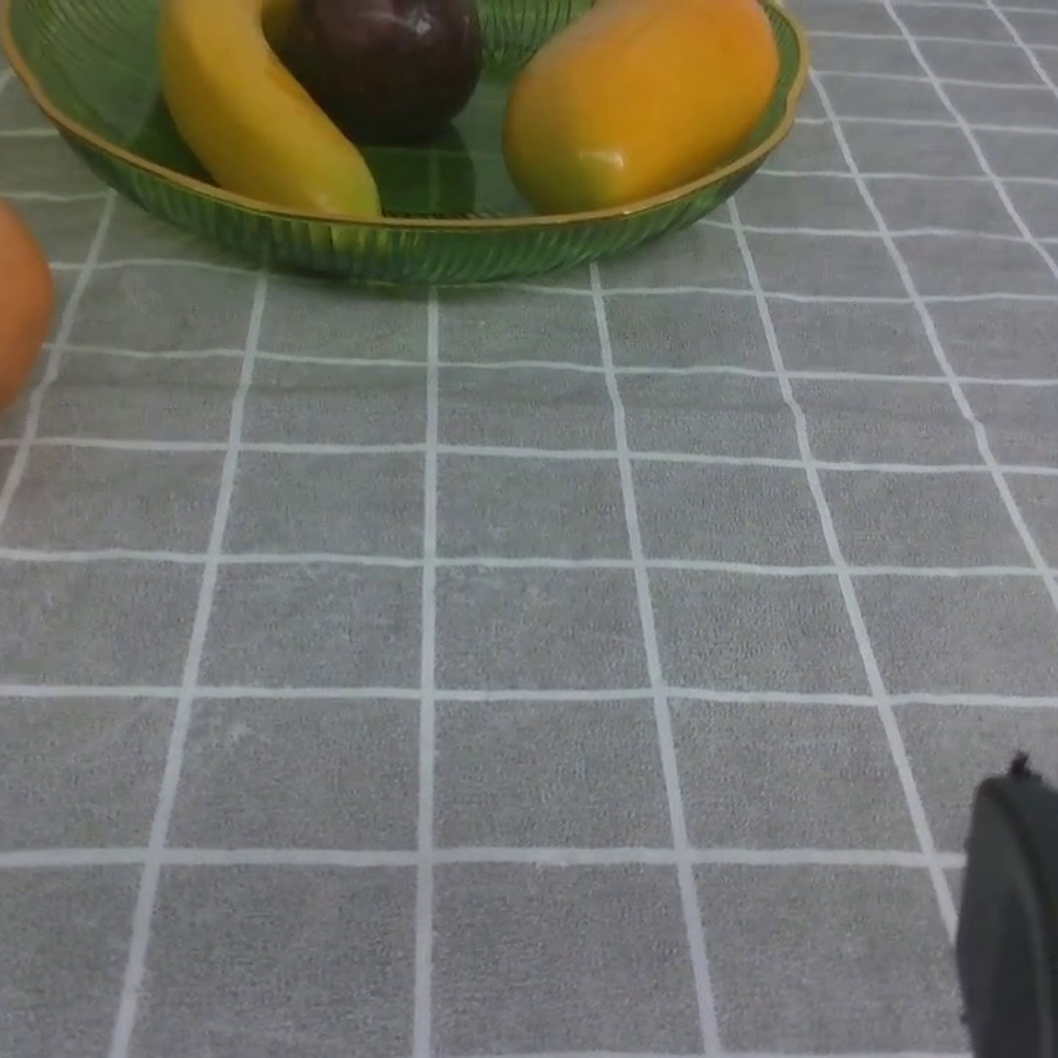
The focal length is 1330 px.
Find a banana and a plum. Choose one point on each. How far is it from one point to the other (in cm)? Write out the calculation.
Banana: at (260, 134), depth ≈ 37.9 cm
Plum: at (384, 60), depth ≈ 41.1 cm
Gap in the image plane ≈ 4.6 cm
Depth gap = 41.1 - 37.9 = 3.2 cm
Total distance = sqrt(gap in the image plane^2 + depth gap^2) = sqrt(4.6^2 + 3.2^2) = 5.6 cm
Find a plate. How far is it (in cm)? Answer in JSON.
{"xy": [456, 237], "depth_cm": 35.5}
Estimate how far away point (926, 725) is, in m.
0.281
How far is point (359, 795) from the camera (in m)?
0.257
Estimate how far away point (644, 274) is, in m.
0.397
